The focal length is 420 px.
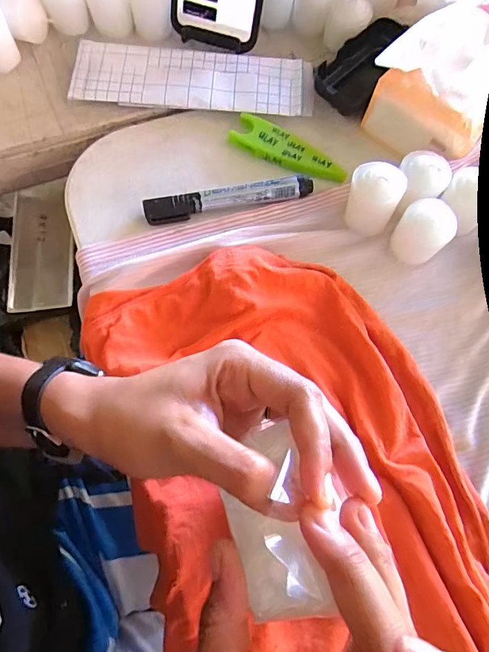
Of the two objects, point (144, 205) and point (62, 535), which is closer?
point (144, 205)

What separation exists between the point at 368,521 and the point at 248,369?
7.8 cm

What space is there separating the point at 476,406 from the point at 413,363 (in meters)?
0.05

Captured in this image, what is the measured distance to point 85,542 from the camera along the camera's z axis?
1.256 feet

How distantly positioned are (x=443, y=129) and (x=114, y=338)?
11.93 inches

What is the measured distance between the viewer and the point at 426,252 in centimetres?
31.5

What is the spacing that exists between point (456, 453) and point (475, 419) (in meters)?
0.03

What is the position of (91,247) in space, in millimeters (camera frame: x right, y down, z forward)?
(-118, -60, 324)

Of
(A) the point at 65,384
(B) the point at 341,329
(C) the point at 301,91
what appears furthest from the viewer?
(C) the point at 301,91

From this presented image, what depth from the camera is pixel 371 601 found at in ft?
0.46

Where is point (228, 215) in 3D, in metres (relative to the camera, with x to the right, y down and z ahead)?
(-0.013, -0.090, 0.341)

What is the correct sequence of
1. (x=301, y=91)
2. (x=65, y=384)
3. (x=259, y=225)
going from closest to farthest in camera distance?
(x=65, y=384)
(x=259, y=225)
(x=301, y=91)

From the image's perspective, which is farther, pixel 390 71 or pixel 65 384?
pixel 390 71

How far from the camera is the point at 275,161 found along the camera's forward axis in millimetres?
358

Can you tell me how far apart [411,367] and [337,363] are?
53mm

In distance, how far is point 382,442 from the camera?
10.84 inches

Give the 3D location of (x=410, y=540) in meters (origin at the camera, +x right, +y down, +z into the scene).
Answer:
(0.099, 0.127, 0.250)

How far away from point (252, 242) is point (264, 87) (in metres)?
0.16

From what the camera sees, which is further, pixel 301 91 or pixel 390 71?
pixel 301 91

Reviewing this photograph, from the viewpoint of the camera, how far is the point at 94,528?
1.272 ft

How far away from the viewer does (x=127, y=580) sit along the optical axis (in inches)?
16.93

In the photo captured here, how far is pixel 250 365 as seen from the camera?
19.2 centimetres

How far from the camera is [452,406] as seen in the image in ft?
0.97
